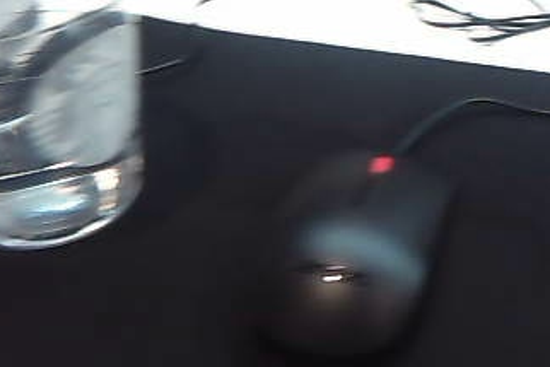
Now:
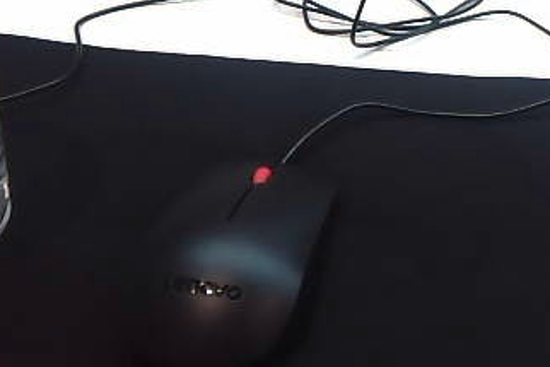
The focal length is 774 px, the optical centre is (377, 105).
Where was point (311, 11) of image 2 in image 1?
[422, 2]
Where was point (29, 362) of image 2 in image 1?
[158, 331]
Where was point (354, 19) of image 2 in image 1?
[465, 13]
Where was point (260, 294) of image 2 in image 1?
[385, 283]
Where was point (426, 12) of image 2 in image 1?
[539, 9]
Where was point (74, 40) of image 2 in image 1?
[192, 21]
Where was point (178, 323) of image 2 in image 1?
[305, 305]
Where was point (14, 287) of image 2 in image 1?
[143, 257]
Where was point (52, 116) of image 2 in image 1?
[175, 94]
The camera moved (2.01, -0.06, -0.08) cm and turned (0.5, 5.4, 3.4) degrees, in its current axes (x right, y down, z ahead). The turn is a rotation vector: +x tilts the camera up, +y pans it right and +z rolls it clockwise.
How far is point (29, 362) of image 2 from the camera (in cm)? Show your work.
Match in image 1: (158, 331)
Lens distortion: small
Corrected for the turn = (158, 331) rotated by (-0.5, -5.4, -3.4) degrees = (91, 361)
Shift in x = 91 − 29 = 62 px
Pixels from centre = 91 − 377 = -286 px
Depth = (focal length × move right − pixels from centre × move ahead) ÷ shift = (774 × 2.01 − (-286) × (-0.08)) ÷ 62 = (1555.74 − 22.88) ÷ 62 = 1532.86 ÷ 62 = 24.7 cm
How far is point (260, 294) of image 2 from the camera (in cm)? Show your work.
Match in image 1: (385, 283)
Lens distortion: small
Corrected for the turn = (385, 283) rotated by (-0.5, -5.4, -3.4) degrees = (323, 292)
Shift in x = 323 − 260 = 63 px
Pixels from centre = 323 − 377 = -54 px
Depth = (focal length × move right − pixels from centre × move ahead) ÷ shift = (774 × 2.01 − (-54) × (-0.08)) ÷ 63 = (1555.74 − 4.32) ÷ 63 = 1551.42 ÷ 63 = 24.6 cm
